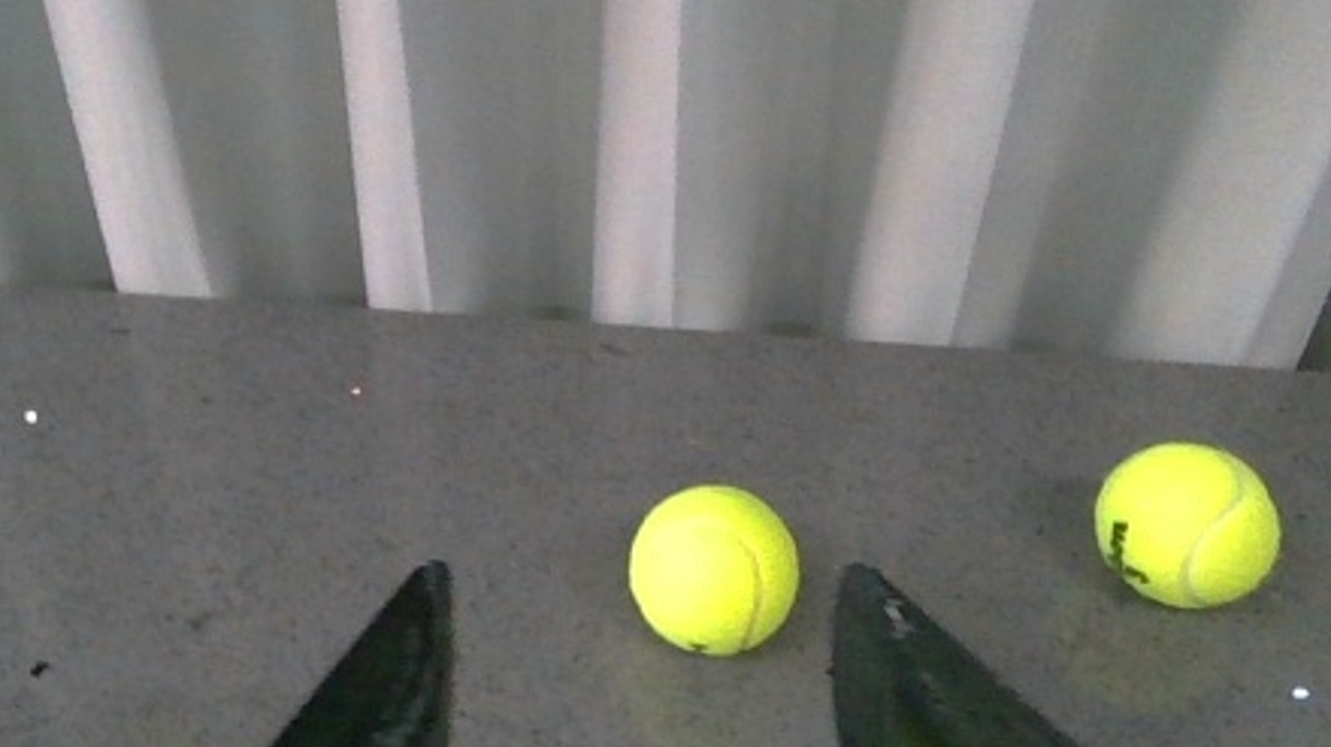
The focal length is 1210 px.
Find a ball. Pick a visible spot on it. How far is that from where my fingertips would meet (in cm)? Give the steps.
Where the fingertips would meet: at (624, 613), depth: about 10.2 cm
Ball: at (712, 561), depth: about 46.4 cm
Ahead = object depth - fingertip depth = 46.4 - 10.2 = 36.2 cm
Right of the fingertips: about 6.5 cm
Down from the fingertips: about 5.6 cm
Total distance = sqrt(ahead^2 + right^2 + down^2) = sqrt(36.2^2 + 6.5^2 + 5.6^2) = 37.2 cm
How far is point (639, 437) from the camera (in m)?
0.627
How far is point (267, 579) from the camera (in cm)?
54.8
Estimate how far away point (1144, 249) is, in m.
0.637
